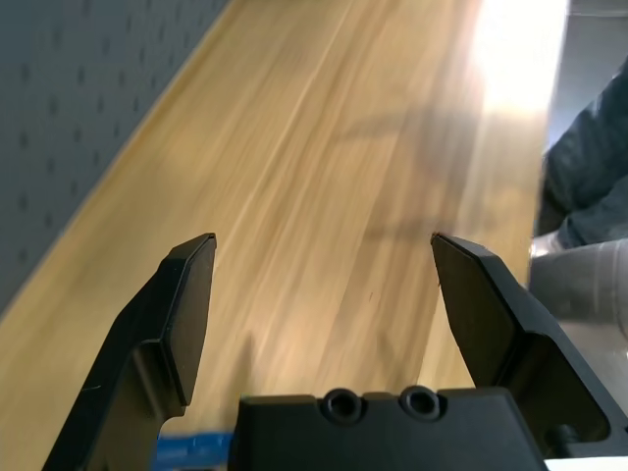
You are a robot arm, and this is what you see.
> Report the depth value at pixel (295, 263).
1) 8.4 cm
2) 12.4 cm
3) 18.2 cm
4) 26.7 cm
4)
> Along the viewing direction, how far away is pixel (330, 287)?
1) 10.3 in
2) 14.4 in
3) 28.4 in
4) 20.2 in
1)
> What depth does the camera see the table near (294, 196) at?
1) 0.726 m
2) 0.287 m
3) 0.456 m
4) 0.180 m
2)
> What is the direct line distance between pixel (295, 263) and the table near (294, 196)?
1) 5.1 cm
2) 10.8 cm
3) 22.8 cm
1)
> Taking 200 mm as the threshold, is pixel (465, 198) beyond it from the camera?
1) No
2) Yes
2)
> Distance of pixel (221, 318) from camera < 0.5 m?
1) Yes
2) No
1)
